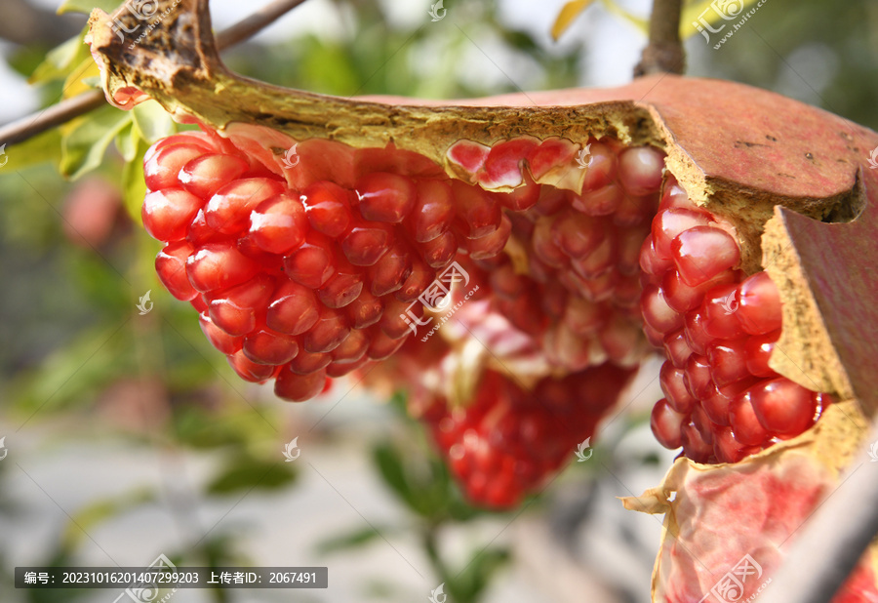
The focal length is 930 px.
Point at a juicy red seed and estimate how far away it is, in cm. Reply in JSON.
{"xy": [238, 203], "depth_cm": 12.1}
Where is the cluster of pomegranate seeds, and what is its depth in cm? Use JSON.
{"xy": [714, 341], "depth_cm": 11.6}
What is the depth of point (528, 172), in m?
0.124
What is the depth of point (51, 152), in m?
0.165
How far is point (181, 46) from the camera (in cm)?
10.6
